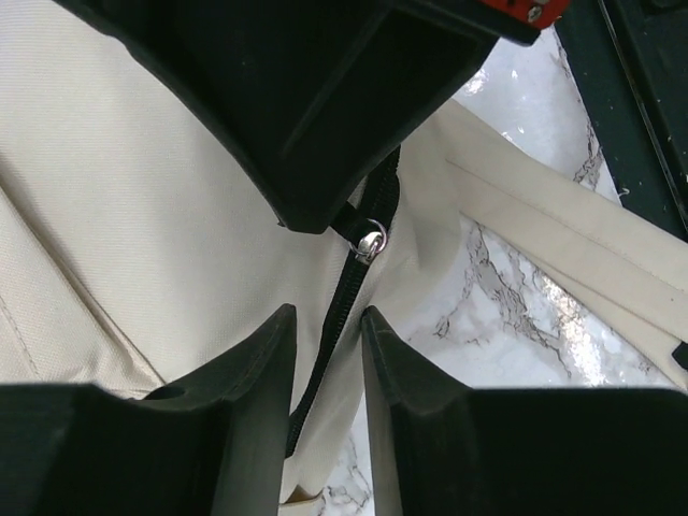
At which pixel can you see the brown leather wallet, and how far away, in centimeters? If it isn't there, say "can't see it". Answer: can't see it
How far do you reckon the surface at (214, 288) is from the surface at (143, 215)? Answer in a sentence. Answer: I get 4.1cm.
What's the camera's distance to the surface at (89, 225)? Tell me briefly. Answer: Around 16.8cm.
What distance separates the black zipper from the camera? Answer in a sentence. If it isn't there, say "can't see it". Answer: The black zipper sits about 14.6cm away.
